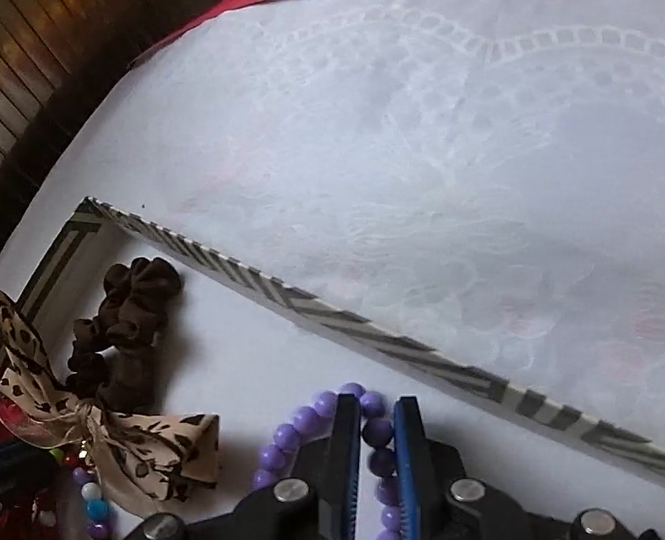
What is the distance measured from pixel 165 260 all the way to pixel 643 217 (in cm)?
19.6

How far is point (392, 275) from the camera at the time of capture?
0.151 meters

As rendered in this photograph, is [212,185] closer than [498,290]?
No

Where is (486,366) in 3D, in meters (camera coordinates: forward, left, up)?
(0.130, -0.051, -0.032)

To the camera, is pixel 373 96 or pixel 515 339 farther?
pixel 373 96

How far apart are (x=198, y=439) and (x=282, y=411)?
3.3 cm

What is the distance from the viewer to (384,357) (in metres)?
0.132

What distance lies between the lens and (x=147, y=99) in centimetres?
25.4

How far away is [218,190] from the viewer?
0.199m

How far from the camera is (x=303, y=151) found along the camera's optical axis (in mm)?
179

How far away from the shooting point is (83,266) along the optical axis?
209 mm

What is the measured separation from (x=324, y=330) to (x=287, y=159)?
8.1cm

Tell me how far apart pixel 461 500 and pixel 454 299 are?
0.265 feet

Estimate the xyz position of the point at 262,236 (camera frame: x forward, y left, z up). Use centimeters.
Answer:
(18.1, 3.0, 1.5)

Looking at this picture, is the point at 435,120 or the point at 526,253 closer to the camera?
the point at 526,253

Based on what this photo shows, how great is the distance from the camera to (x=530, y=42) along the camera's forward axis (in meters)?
0.138

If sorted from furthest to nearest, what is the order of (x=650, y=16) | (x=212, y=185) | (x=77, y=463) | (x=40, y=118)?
(x=40, y=118)
(x=212, y=185)
(x=77, y=463)
(x=650, y=16)

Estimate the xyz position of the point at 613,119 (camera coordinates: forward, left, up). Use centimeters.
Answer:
(11.9, -9.8, 5.6)

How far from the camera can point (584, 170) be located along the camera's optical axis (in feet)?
0.404

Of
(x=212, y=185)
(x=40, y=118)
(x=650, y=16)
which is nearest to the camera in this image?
(x=650, y=16)

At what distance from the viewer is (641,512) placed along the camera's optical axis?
8.9 cm

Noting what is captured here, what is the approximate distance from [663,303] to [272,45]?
0.692 feet

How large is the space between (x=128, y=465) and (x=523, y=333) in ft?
0.492
